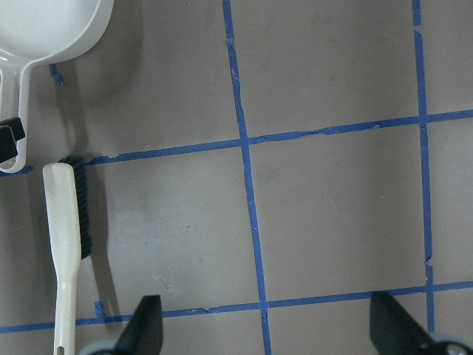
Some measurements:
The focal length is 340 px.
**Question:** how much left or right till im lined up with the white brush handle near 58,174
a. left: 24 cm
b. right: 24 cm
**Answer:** a. left: 24 cm

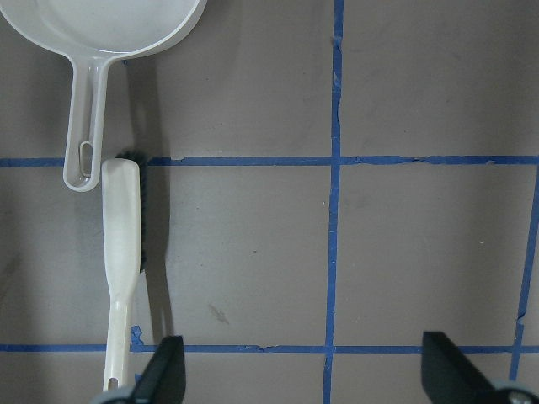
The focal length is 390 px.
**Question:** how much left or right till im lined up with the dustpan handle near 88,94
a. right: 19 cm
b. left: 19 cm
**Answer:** b. left: 19 cm

